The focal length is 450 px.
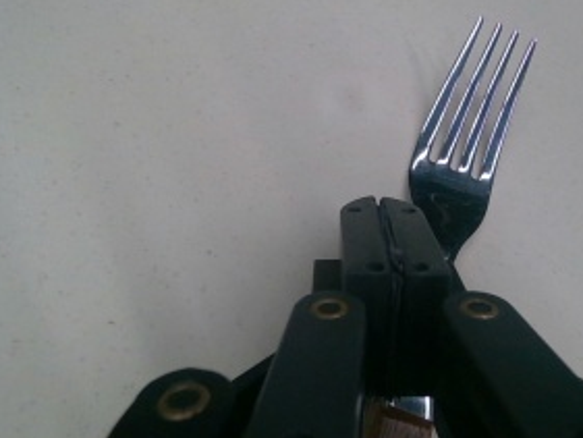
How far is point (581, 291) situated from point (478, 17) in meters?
0.096

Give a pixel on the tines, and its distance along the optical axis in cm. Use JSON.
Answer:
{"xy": [472, 115], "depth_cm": 13.1}

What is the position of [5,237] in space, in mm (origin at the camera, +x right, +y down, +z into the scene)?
(-62, 4, 105)

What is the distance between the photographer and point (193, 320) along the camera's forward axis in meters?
0.102

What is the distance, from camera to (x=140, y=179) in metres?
0.113

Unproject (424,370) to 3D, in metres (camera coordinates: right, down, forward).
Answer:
(0.023, 0.026, 0.075)

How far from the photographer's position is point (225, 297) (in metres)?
0.105

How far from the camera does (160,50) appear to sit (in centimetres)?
12.7

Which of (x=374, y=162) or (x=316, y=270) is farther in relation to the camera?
(x=374, y=162)

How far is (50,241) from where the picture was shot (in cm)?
10.5

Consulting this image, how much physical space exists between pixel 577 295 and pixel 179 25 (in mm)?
133

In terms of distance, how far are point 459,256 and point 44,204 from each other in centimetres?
9.9

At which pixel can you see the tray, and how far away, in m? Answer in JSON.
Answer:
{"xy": [108, 115], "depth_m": 0.118}

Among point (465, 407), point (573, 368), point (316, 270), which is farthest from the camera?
point (573, 368)

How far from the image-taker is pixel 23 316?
9.9cm

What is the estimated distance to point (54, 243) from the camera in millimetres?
105

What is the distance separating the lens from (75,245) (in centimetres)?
10.6

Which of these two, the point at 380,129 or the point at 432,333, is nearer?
the point at 432,333
